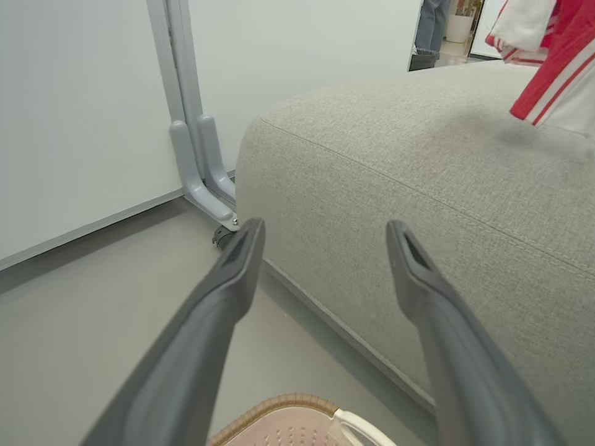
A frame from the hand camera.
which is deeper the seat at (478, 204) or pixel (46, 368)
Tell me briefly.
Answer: Of the pair the seat at (478, 204) and pixel (46, 368), the one farther out is pixel (46, 368).
